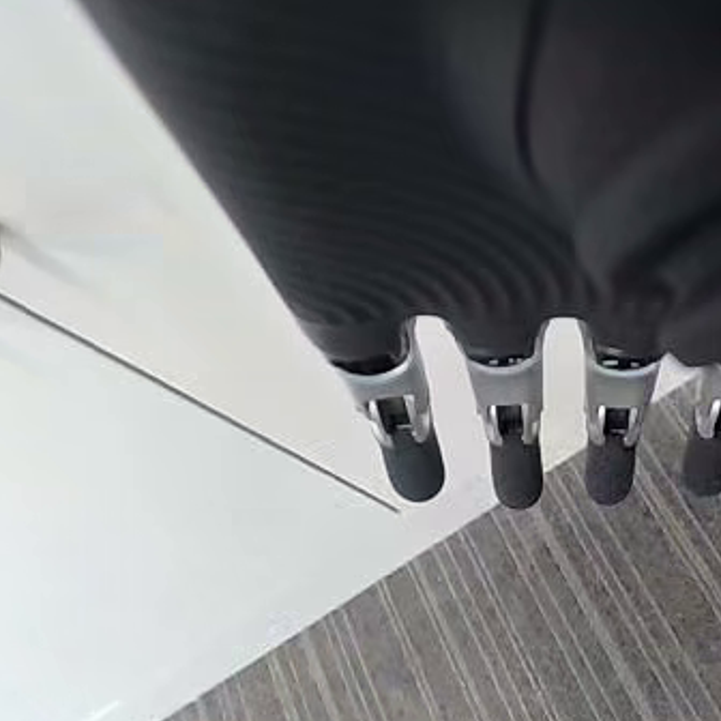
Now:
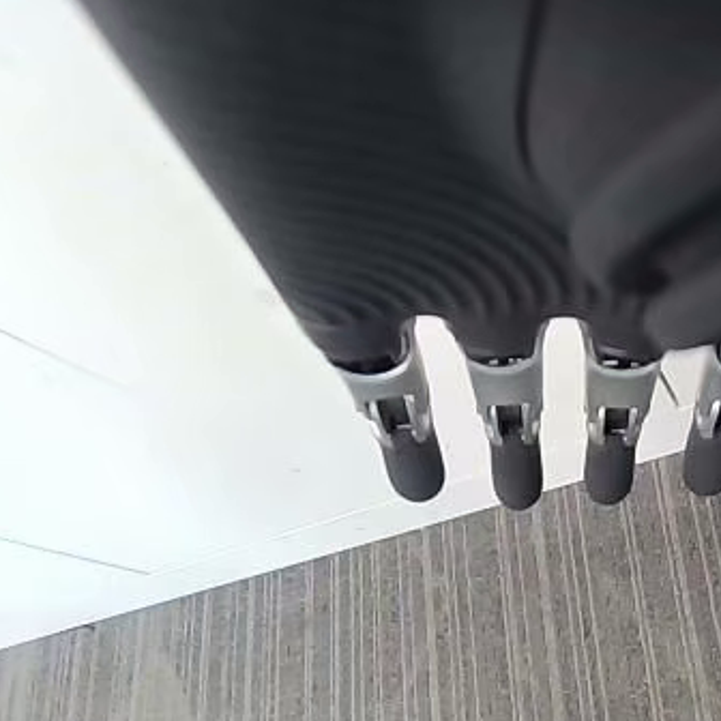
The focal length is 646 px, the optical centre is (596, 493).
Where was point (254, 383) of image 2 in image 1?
out of view
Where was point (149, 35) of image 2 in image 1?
on the gripper
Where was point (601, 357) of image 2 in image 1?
on the gripper
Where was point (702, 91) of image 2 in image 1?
on the gripper
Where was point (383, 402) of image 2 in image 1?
on the gripper
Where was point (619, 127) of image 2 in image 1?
on the gripper
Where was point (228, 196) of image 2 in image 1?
on the gripper
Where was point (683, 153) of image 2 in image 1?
on the gripper
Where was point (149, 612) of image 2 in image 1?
out of view
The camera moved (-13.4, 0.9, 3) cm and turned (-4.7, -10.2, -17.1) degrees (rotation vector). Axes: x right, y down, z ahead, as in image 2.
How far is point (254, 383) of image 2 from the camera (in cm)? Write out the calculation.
In image 1: out of view, so can't triangulate
Estimated depth ≈ 49.1 cm
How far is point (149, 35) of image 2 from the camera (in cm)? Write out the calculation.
In image 1: it moves with the camera, so can't triangulate
Estimated depth ≈ 5.2 cm
